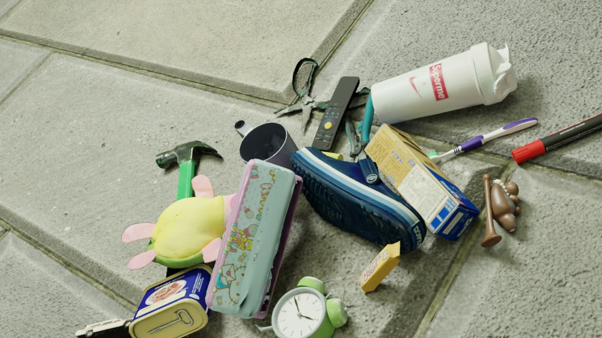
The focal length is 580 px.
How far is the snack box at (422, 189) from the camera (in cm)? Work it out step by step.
Edges: (374, 135), (465, 230)
Physical span across the view: about 19.1 cm
Span in pixels = sqrt((465 - 374)^2 + (230 - 135)^2) = 132 px
Distance from the camera = focal length * physical span / span in pixels = 580 * 19.1 / 132 = 83.9 cm
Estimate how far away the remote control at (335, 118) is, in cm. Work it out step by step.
Edges: (351, 76), (319, 150)
Physical span across the view: about 13.8 cm
Span in pixels = sqrt((351 - 319)^2 + (150 - 76)^2) = 81 px
Distance from the camera = focal length * physical span / span in pixels = 580 * 13.8 / 81 = 98.8 cm
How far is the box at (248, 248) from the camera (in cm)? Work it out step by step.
Edges: (275, 164), (233, 316)
Physical span across the view: about 22.1 cm
Span in pixels = sqrt((275 - 233)^2 + (316 - 164)^2) = 158 px
Distance from the camera = focal length * physical span / span in pixels = 580 * 22.1 / 158 = 81.1 cm
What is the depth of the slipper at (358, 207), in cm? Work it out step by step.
Edges: (297, 151), (411, 251)
Physical span across the view: about 22.1 cm
Span in pixels = sqrt((411 - 297)^2 + (251 - 151)^2) = 152 px
Distance from the camera = focal length * physical span / span in pixels = 580 * 22.1 / 152 = 84.3 cm
